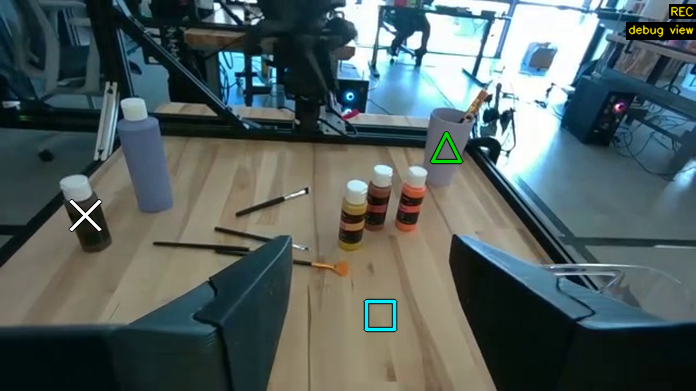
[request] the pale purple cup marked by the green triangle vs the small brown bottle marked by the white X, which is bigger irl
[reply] the pale purple cup
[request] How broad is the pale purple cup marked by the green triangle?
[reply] 2.6in
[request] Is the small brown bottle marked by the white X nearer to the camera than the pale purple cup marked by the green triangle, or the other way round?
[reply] the small brown bottle
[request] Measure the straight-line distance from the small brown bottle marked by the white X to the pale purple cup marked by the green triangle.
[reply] 21.3in
